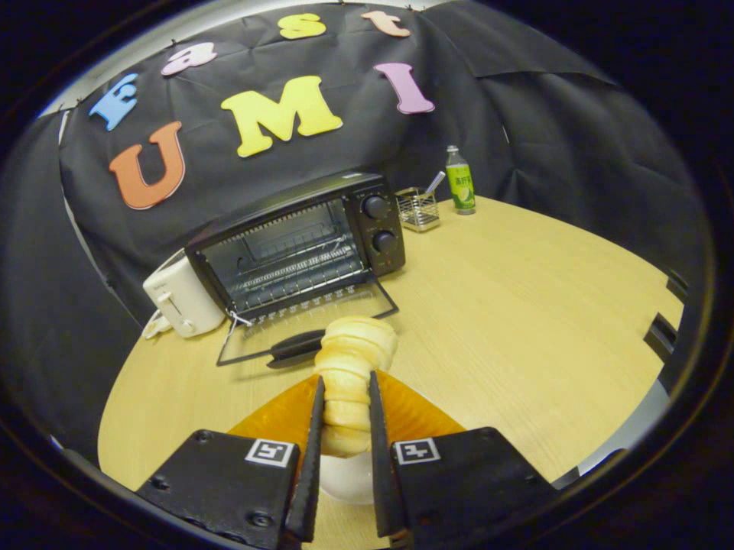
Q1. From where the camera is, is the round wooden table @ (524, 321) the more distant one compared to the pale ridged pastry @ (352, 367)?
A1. yes

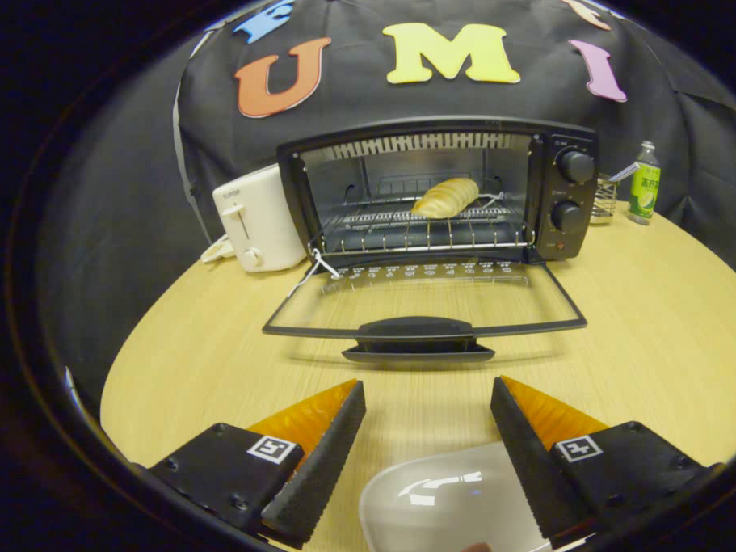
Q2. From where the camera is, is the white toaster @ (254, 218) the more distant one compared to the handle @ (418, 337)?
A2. yes

